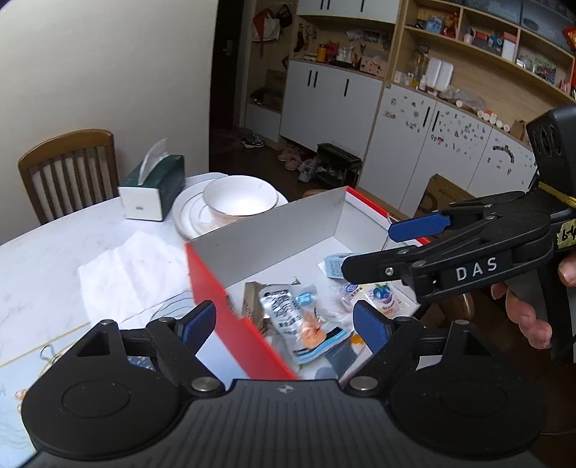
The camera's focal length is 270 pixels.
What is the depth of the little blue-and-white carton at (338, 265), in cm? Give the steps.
Physical span: about 3.9 cm
Opposite edges: (338, 253), (338, 279)
Span in pixels = 279 - 253 = 26 px
Depth = focal length * physical span / span in pixels = 270 * 3.9 / 26 = 40.5 cm
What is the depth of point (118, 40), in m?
0.687
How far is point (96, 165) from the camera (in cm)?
88.5
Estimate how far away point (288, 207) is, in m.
0.373
